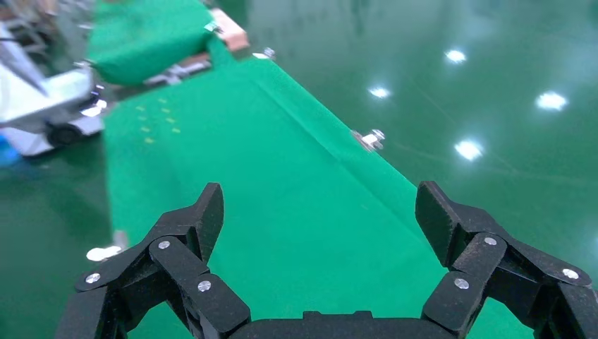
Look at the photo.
**Question:** Okay, the surface at (283,251) versus the surface at (375,300): which one's closer to the camera?
**Answer:** The surface at (375,300) is the nearer one.

**Question:** nearer the camera? the surface at (405,308) or the surface at (151,193)
**Answer:** The surface at (405,308) is closest.

**Question:** How far does the surface at (378,289) lie from the point of view of this shot? In millimeters, please.
**Answer:** I'd say 476 mm.

**Question:** I'm trying to figure out if the surface at (159,169) or the surface at (314,274) is closer to the camera. Which?
**Answer:** The surface at (314,274), it seems.

